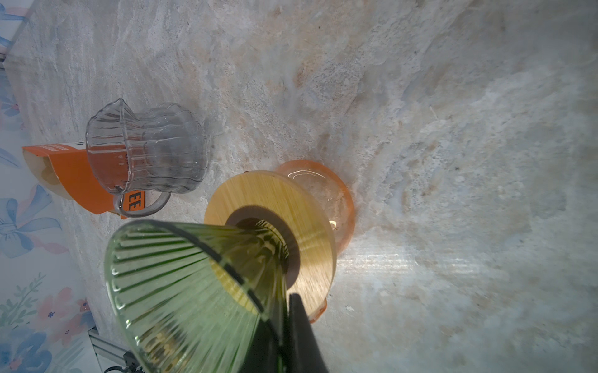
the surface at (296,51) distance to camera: 20.2 cm
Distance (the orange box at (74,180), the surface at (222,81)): 21.3 cm
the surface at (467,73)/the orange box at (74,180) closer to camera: The surface at (467,73)
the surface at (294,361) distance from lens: 6.1 cm
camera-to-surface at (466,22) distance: 14.8 cm
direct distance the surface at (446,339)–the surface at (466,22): 24.8 cm
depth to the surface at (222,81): 24.5 cm
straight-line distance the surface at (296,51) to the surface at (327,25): 3.3 cm
